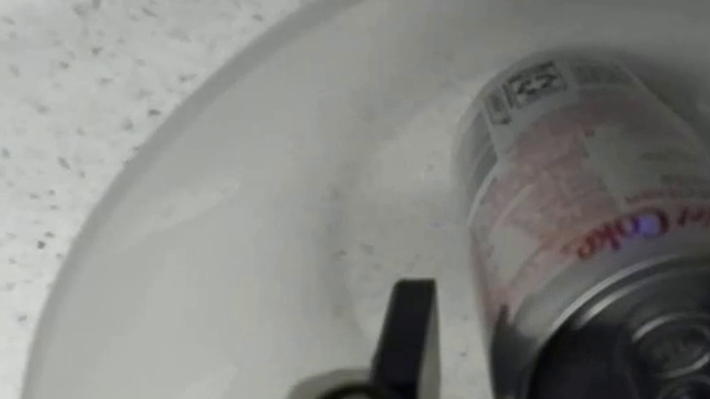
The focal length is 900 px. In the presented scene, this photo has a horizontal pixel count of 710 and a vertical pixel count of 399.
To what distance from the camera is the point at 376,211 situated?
0.232m

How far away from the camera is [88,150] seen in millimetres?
230

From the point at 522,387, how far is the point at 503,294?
0.055ft

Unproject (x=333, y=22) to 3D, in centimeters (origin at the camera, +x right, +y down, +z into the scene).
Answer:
(-0.4, -4.1, 21.2)

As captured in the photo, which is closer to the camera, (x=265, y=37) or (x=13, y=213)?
(x=265, y=37)

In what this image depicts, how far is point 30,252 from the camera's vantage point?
0.242 meters

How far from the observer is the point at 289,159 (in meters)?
0.224

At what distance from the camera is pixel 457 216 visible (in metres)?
0.233

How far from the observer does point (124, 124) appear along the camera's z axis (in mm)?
226

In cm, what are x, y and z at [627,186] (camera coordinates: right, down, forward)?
(4.3, -0.2, 13.9)

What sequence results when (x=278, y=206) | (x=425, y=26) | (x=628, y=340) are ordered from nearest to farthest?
(x=628, y=340) < (x=425, y=26) < (x=278, y=206)

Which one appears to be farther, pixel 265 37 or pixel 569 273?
pixel 265 37

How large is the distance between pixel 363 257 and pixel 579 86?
0.268 ft

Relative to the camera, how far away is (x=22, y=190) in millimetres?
234

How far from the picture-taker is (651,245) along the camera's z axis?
12.6 cm

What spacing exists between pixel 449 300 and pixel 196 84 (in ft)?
0.279
